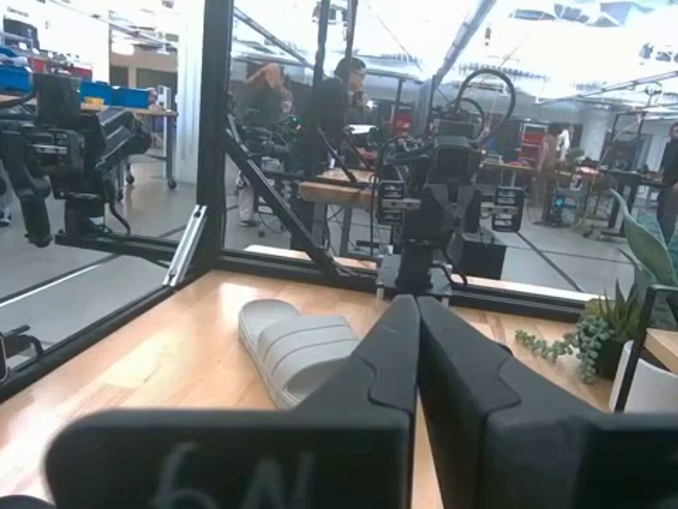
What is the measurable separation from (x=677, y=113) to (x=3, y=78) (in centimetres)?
567.2

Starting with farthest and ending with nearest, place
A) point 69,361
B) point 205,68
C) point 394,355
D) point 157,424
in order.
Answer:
point 205,68 → point 69,361 → point 394,355 → point 157,424

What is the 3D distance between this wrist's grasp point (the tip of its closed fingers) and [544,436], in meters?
0.064

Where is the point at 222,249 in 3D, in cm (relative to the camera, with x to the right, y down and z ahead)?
(-19.9, -0.9, 80.6)

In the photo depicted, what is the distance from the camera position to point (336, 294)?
73.5 centimetres

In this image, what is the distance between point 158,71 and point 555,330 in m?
4.787

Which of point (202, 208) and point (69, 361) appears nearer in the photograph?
point (69, 361)

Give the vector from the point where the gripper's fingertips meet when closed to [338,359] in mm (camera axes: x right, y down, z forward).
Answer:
(-18, 81, 327)

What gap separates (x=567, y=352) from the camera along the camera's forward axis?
0.577m

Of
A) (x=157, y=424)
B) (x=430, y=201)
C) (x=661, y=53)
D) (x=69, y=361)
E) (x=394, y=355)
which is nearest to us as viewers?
(x=157, y=424)

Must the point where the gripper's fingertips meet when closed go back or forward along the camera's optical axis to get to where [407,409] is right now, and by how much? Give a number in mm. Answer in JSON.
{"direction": "back", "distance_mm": 48}

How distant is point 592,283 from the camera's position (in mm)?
3355

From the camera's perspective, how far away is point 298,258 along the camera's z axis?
0.842 m

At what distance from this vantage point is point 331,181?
2.060 metres

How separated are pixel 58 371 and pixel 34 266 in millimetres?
2752

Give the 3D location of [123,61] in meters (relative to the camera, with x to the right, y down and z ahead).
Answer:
(-2.035, -1.831, 4.481)

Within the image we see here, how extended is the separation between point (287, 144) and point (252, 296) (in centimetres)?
145.0

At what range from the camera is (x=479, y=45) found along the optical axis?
423.3 centimetres

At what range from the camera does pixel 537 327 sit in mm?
686

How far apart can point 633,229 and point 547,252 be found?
375.9 cm

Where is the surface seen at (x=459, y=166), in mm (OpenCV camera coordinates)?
(154, -113, 576)

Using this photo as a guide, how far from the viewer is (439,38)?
3794 millimetres

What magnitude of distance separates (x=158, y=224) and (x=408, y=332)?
3772 mm

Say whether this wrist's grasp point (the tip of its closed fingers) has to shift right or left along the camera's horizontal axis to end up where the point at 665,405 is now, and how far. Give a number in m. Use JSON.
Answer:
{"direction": "right", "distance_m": 0.301}

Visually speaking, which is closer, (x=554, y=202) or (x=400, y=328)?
(x=400, y=328)

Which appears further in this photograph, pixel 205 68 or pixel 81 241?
pixel 81 241

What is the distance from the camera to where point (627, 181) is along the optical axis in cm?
421.8
